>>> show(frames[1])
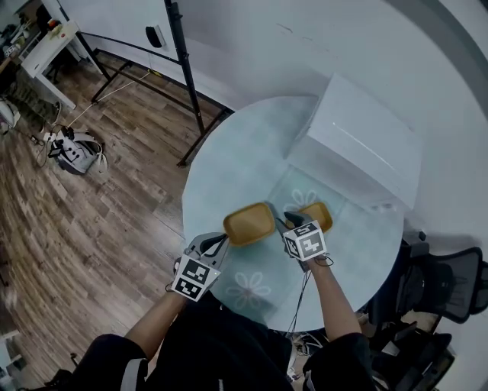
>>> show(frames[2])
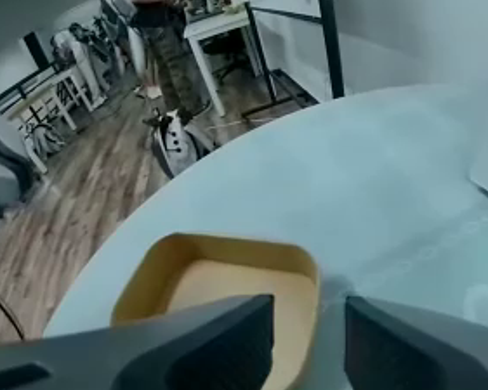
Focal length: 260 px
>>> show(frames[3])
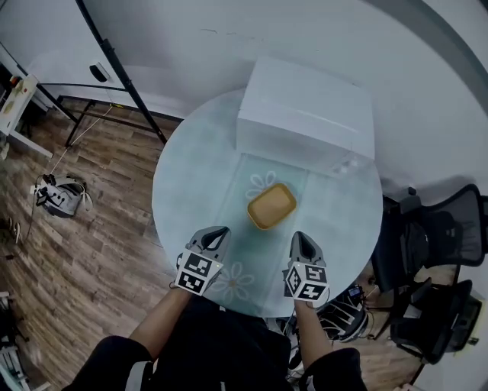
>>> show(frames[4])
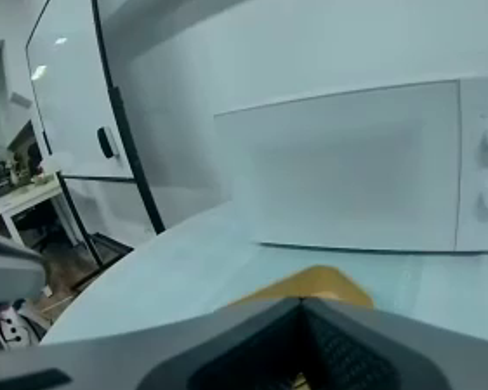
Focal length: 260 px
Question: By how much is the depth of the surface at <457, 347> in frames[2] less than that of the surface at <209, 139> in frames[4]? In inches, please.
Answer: 39.6in

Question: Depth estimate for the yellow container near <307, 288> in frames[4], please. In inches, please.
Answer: 13.0in

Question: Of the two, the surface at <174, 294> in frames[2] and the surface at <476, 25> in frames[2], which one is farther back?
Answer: the surface at <476, 25> in frames[2]

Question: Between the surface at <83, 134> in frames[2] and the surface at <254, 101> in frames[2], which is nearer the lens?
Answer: the surface at <254, 101> in frames[2]

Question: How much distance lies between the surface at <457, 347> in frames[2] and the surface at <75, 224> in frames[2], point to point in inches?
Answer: 89.4in

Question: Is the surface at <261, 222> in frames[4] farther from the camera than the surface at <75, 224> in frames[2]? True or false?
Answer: false

